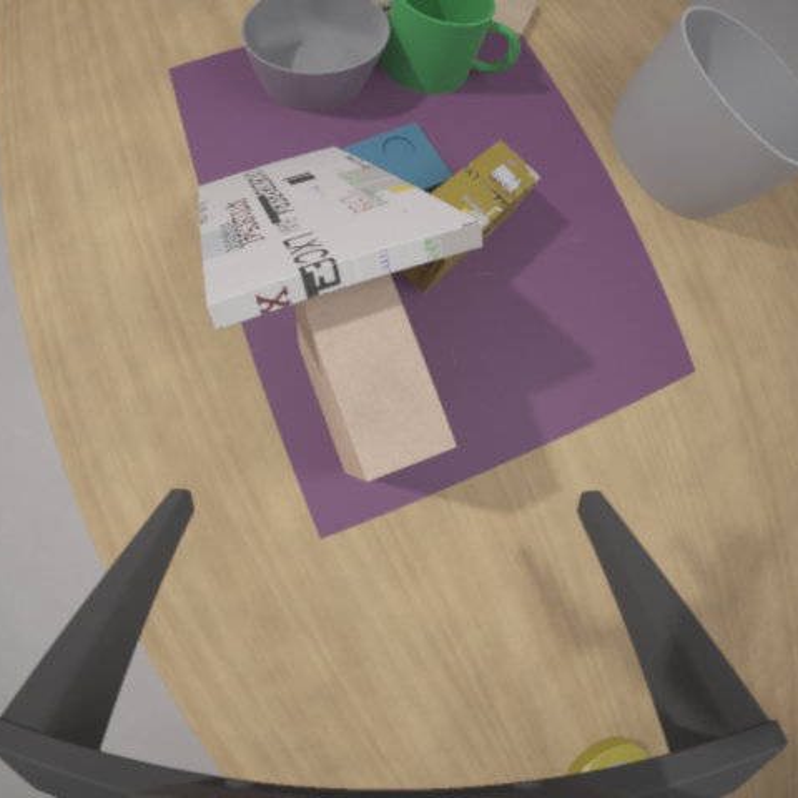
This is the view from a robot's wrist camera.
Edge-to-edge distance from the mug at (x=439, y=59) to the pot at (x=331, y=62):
6 mm
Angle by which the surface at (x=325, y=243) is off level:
46 deg
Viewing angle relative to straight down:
12 deg
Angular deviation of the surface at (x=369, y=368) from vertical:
90 deg
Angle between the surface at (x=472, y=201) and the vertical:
90 deg
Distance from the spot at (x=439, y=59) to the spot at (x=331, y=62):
110 mm
